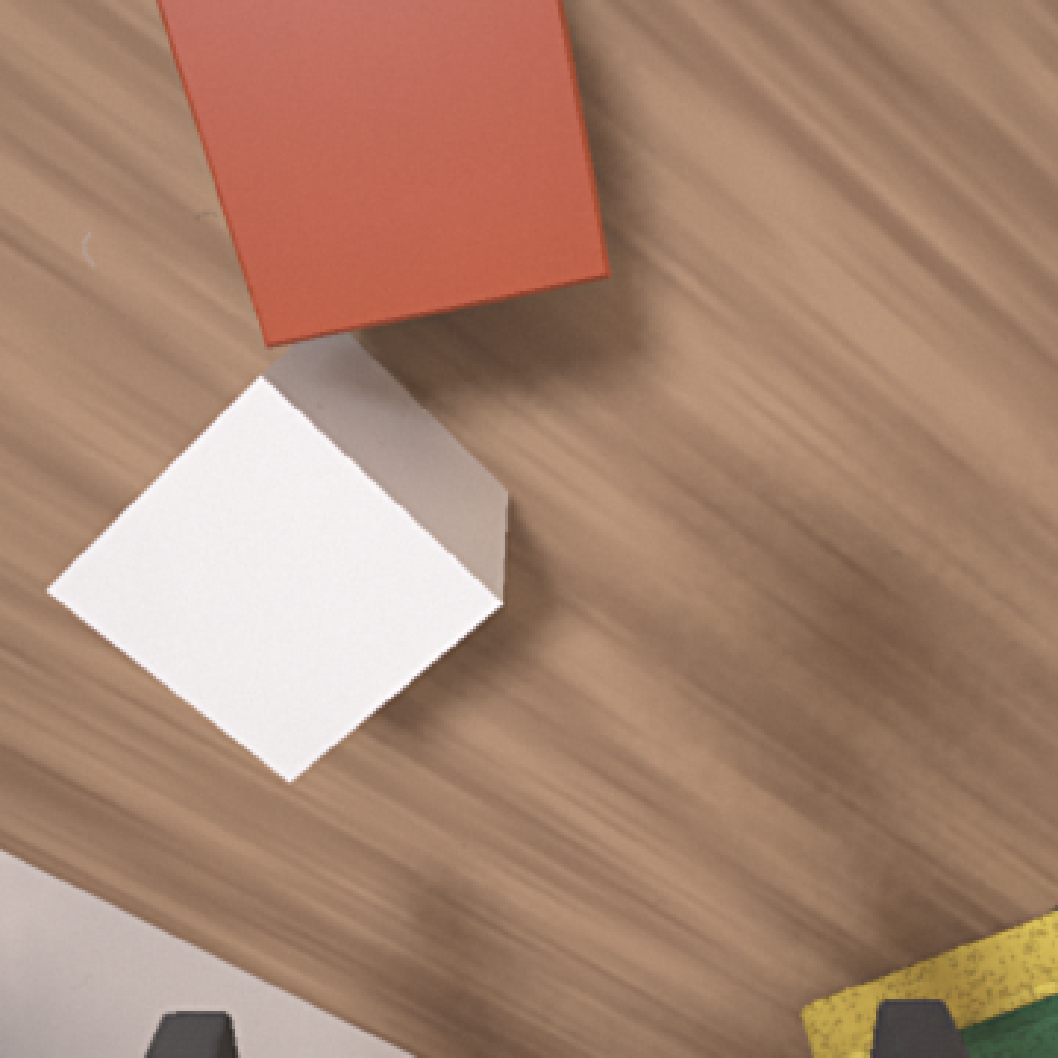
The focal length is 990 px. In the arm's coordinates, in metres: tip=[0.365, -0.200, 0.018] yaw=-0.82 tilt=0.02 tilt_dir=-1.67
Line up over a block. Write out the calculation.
Block: at (392, 154)
Spot straight below the gripper: (547, 718)
Error right in the image: about -0.017 m
Error up in the image: about 0.105 m
Image right, in the arm's axes = (cos(yaw), sin(yaw)) = (cos(-0.82), sin(-0.82)) = (0.682, -0.731)
Image up, in the arm's axes = (-sin(yaw), cos(yaw)) = (0.731, 0.682)
Move = error right * image right + error up * image up = -0.017 * (0.682, -0.731) + 0.105 * (0.731, 0.682) = (0.065, 0.084) m
Goal = tip + move = (0.365, -0.200) + (0.065, 0.084) = (0.430, -0.116) m
Distance to move = sqrt(0.065^2 + 0.084^2) = 0.106 m
Lined up before moving (within 0.02 m)? 0.106 >= 0.02, so no
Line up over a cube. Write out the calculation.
Cube: at (301, 556)
Spot straight below the gripper: (547, 718)
Error right in the image: about -0.032 m
Error up in the image: about 0.055 m
Image right, in the arm's axes = (cos(yaw), sin(yaw)) = (cos(-0.82), sin(-0.82)) = (0.682, -0.731)
Image up, in the arm's axes = (-sin(yaw), cos(yaw)) = (0.731, 0.682)
Move = error right * image right + error up * image up = -0.032 * (0.682, -0.731) + 0.055 * (0.731, 0.682) = (0.018, 0.061) m
Goal = tip + move = (0.365, -0.200) + (0.018, 0.061) = (0.383, -0.139) m
Distance to move = sqrt(0.018^2 + 0.061^2) = 0.064 m
Lined up before moving (within 0.02 m)? 0.064 >= 0.02, so no
